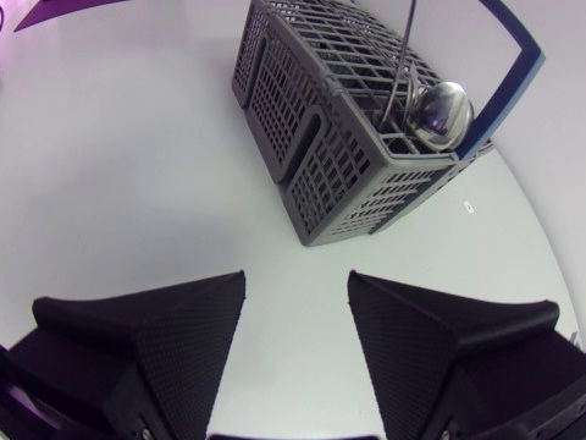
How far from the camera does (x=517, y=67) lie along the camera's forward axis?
9.5 cm

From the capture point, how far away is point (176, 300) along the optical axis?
7.0 centimetres

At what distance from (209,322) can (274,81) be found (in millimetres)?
185

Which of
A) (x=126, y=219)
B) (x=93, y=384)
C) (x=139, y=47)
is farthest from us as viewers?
(x=139, y=47)

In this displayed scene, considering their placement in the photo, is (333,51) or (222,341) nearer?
(222,341)

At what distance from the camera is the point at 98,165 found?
0.641 feet

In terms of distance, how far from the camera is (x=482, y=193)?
35.9 centimetres

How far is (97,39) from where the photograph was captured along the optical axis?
0.266 metres

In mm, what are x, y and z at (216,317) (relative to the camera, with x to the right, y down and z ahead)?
(-26, 34, 89)

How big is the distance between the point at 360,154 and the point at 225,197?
122 mm

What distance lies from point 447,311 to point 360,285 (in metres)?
0.052

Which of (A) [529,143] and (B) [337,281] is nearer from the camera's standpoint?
(B) [337,281]

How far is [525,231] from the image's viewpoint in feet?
1.203

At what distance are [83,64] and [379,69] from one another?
0.354 meters

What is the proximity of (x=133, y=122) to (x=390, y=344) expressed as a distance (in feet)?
0.894

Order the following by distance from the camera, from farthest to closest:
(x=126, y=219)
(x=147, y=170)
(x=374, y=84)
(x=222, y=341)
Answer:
(x=147, y=170), (x=126, y=219), (x=374, y=84), (x=222, y=341)

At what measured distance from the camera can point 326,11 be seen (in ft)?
0.656

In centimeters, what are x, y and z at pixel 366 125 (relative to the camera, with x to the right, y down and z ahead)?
(3.6, -4.7, 12.8)

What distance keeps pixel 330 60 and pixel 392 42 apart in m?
0.116

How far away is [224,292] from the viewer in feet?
0.314

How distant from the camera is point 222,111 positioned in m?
0.266

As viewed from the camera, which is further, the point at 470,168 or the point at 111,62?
the point at 470,168

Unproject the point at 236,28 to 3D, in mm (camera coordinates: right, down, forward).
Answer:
(-94, -305, 362)
